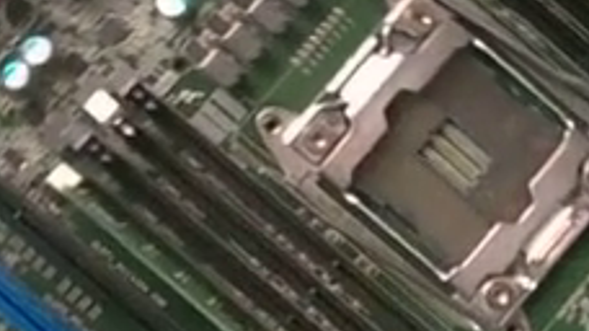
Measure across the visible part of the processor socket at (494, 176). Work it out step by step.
Actual size ~ 8.4 cm
Opposite edges: (347, 63), (574, 238)
Size in pixels = sqrt((574 - 347)**2 + (238 - 63)**2) = 287 px
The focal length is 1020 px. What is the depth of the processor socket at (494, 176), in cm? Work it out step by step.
Depth = focal length * actual size / size in pixels = 1020 * 8.4 / 287 = 29.9 cm
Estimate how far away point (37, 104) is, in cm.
30.1
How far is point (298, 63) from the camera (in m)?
0.303
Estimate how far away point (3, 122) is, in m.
0.301
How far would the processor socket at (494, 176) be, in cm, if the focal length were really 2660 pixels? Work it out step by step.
Depth = focal length * actual size / size in pixels = 2660 * 8.4 / 287 = 77.9 cm
